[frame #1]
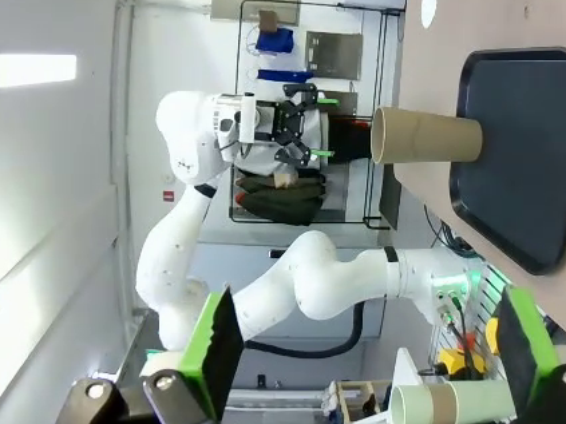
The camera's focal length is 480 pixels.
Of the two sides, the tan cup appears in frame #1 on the right.
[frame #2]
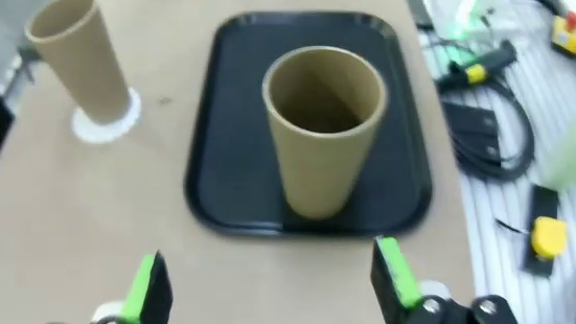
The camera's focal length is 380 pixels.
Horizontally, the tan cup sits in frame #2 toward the left.
